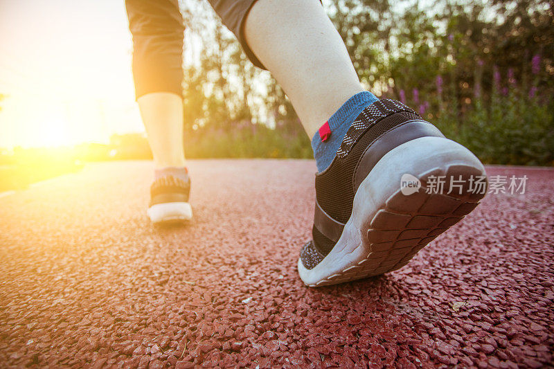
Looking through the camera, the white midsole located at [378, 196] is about 12.0 in away.
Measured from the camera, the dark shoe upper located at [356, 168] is 14.0 in away.
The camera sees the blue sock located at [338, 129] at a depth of 14.7 in.
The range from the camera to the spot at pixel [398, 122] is 13.5 in.
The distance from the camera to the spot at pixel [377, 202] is 12.0 in.
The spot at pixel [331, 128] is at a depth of 14.9 in.
